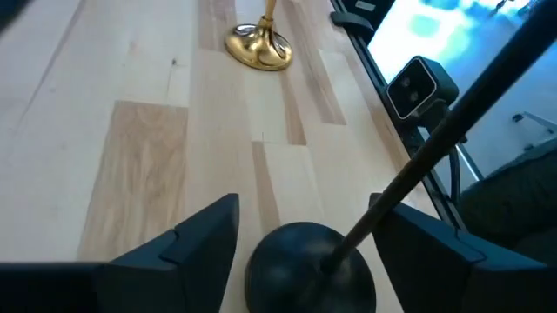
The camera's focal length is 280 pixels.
Query: Does the black candle stick holder seen at (x=309, y=266) lie beyond 0.06 m of the camera? True or false?
Result: true
Query: how far is pixel (x=72, y=42) from the black candle stick holder seen at (x=309, y=266) in real life
Result: approximately 0.257 m
Query: How far away from the viewer does pixel (x=72, y=42) sit?
Result: approximately 0.231 m
Query: How far is pixel (x=212, y=239) to pixel (x=257, y=297)?
Result: approximately 0.089 m
Query: Would you say pixel (x=128, y=193) lies more than 0.12 m from where the camera is? True or false?
Result: true
Query: What is the distance between pixel (x=399, y=92) and pixel (x=229, y=287), measured point to point?
Result: approximately 0.233 m
Query: In this picture, how far from the camera is pixel (x=229, y=287)?
Result: approximately 0.164 m
Query: How long would a straight line from pixel (x=433, y=258) to pixel (x=128, y=193) be?
Result: approximately 0.173 m
